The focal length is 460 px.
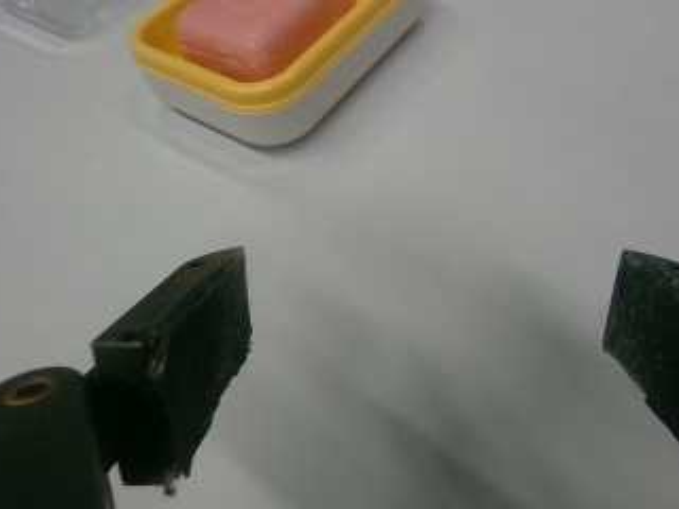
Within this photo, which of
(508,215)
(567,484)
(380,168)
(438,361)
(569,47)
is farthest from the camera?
(569,47)

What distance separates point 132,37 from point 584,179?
8.00 inches

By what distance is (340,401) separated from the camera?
150 mm

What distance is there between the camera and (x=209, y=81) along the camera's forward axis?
0.187m

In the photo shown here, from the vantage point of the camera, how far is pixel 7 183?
22.5 cm

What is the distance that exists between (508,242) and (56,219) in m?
0.190

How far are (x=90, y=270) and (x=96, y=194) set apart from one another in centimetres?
4.0

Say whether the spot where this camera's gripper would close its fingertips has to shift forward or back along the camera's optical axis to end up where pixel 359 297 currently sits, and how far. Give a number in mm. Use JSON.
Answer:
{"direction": "forward", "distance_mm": 57}

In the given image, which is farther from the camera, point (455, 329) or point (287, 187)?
point (287, 187)

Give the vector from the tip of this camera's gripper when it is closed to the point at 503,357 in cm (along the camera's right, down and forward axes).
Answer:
(3.5, 2.8, 3.8)

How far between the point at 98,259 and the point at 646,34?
0.911 feet

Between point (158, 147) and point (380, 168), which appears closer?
point (380, 168)

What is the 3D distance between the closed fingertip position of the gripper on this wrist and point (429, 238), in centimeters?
6.9

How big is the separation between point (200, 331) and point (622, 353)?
7.9 cm

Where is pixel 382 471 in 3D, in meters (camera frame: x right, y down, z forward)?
(0.013, 0.065, 0.137)

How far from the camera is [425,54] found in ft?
0.767

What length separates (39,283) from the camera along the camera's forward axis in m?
0.192

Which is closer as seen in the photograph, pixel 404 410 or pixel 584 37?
pixel 404 410

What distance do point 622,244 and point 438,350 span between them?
0.081 m

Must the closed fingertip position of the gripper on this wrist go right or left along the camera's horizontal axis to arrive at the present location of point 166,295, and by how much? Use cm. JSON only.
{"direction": "left", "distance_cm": 4.7}

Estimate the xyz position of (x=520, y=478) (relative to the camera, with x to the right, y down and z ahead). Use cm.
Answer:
(5.3, 6.6, 13.0)

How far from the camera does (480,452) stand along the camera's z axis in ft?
0.444

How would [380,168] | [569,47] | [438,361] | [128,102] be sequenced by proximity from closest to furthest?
[438,361] → [380,168] → [569,47] → [128,102]

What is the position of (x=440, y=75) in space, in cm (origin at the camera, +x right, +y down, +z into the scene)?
(5.0, -8.9, 22.4)

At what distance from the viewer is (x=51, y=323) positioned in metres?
0.182

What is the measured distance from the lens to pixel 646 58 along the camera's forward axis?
0.694ft

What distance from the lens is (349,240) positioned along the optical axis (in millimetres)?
182
